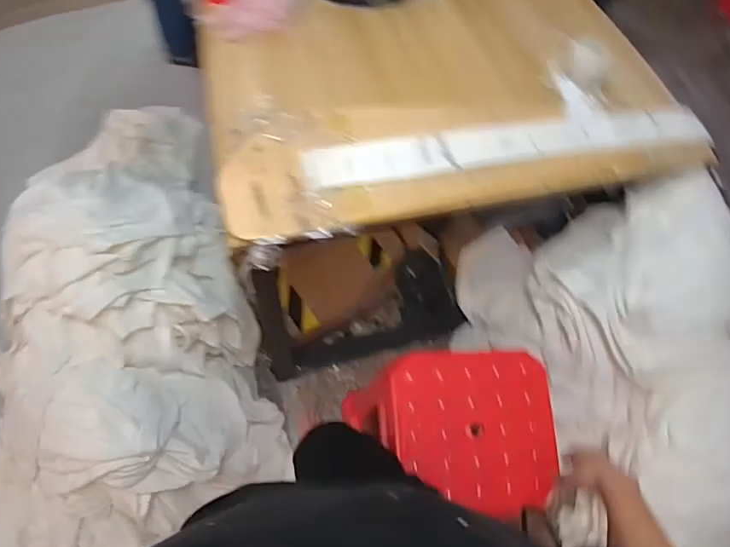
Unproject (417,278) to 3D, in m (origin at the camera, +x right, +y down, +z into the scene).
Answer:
(0.139, 0.013, 1.390)

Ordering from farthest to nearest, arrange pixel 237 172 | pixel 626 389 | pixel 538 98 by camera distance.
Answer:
pixel 626 389 → pixel 538 98 → pixel 237 172

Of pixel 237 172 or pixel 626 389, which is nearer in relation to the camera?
pixel 237 172

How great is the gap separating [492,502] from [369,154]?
61.8 centimetres

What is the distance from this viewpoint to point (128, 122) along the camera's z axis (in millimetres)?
1444

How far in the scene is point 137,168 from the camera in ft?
4.731

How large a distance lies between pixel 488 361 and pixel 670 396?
17.27 inches

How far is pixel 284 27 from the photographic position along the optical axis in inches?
35.72

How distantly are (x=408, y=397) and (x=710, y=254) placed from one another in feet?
2.256

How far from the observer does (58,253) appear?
93.8cm

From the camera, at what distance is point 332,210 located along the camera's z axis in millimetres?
747

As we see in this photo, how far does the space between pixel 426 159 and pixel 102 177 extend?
738mm

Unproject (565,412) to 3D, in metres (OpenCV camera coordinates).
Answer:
(0.468, 0.324, 1.124)

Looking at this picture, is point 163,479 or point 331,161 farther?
point 163,479

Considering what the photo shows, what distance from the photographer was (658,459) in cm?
88.6

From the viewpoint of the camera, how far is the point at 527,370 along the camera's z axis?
91.3cm

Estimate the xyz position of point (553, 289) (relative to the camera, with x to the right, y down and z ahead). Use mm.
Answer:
(411, 37, 1086)

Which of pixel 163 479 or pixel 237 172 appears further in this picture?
pixel 163 479

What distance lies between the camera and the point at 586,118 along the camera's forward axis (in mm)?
868

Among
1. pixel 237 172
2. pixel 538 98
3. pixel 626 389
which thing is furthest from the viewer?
pixel 626 389

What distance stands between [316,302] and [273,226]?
0.555 m

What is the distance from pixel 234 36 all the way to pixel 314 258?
0.573 m

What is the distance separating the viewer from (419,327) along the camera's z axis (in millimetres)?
1374
